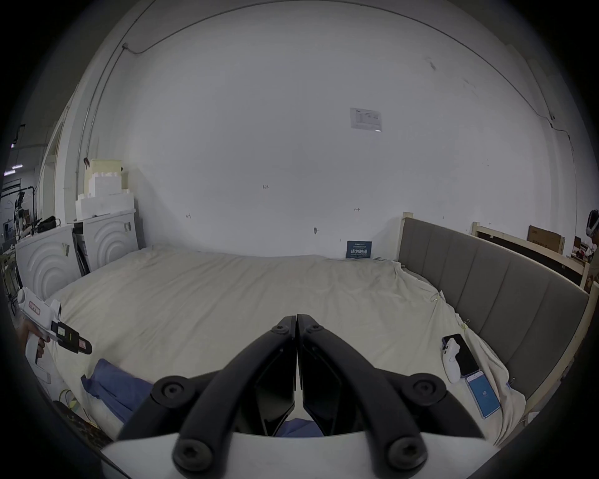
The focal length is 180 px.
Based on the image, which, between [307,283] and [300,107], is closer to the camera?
[307,283]

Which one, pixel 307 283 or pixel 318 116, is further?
pixel 318 116

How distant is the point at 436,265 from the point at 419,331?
369mm

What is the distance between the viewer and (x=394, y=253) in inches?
46.52

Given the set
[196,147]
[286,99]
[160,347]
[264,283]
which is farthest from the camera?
[196,147]

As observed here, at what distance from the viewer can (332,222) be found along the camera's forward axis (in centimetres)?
116.4

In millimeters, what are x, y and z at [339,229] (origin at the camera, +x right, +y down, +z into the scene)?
(264, -70, 1172)

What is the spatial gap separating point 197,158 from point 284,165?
680 mm

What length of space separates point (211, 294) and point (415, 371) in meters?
0.755

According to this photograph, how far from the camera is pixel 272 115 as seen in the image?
100.8 cm

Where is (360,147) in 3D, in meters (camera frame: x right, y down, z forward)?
(0.398, -0.614, 1.030)

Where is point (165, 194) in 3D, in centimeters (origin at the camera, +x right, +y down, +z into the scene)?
(-113.7, -38.7, 118.3)

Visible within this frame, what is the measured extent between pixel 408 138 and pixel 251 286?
138.0cm

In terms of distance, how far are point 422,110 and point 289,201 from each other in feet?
4.191

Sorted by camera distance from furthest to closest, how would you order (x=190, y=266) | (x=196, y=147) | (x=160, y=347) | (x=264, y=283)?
(x=196, y=147)
(x=190, y=266)
(x=264, y=283)
(x=160, y=347)

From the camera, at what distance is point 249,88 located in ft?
3.125

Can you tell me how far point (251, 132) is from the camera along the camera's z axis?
104.5 cm

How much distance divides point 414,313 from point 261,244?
3.306 feet

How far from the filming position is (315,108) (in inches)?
38.57

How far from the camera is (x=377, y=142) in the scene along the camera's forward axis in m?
1.011

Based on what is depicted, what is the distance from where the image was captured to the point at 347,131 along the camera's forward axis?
3.313ft

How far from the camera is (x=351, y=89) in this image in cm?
92.0

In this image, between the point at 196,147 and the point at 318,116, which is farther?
the point at 196,147
